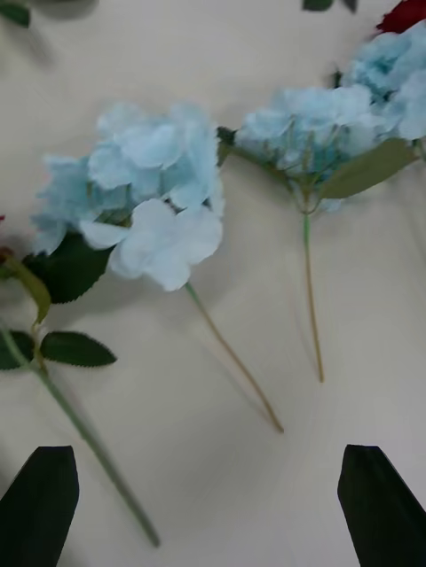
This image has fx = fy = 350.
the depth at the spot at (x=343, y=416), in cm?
36.9 cm

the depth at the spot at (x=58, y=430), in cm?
27.0 cm

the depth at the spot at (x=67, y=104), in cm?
31.5 cm

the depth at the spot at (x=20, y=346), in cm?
26.0 cm

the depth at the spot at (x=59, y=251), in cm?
25.7 cm

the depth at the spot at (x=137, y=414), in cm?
29.3 cm

